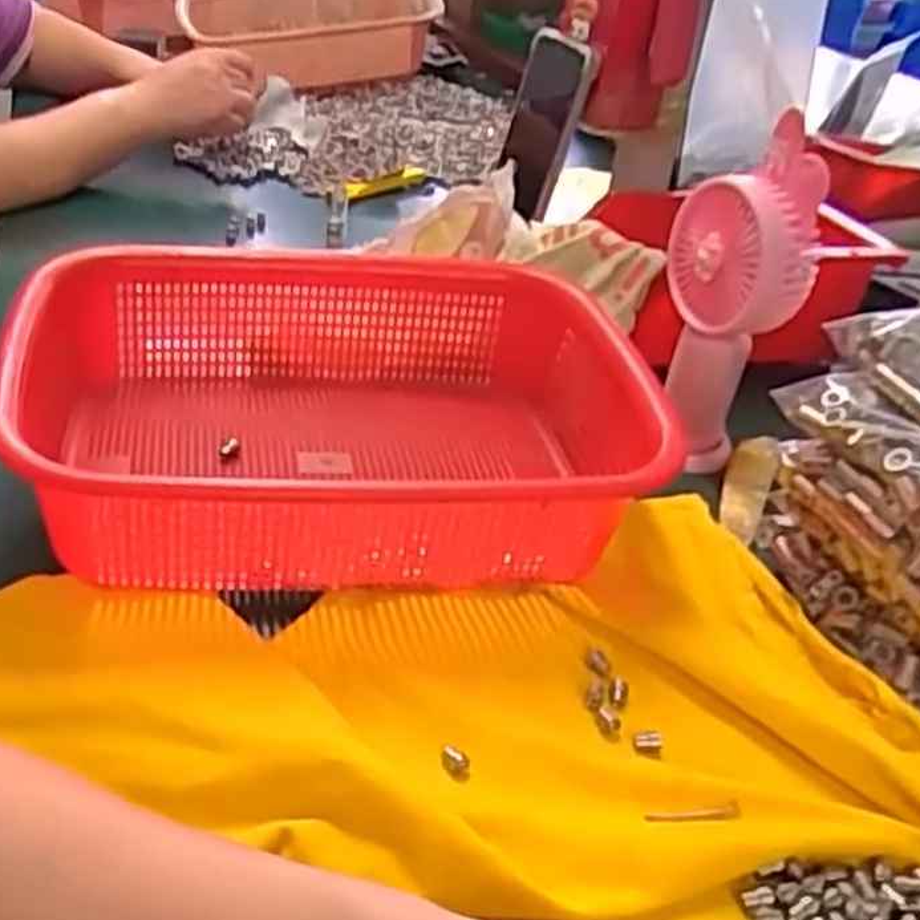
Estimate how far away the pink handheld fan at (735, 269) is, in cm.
51.2
